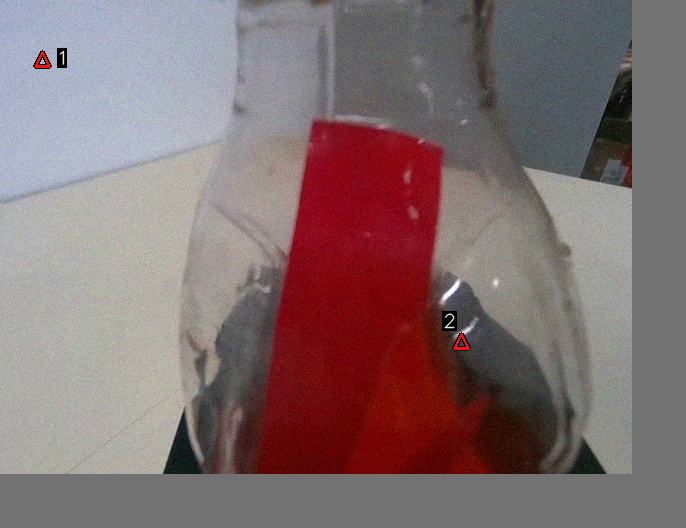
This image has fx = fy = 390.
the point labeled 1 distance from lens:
430 mm
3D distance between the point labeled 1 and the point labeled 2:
517 mm
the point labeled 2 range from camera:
137 mm
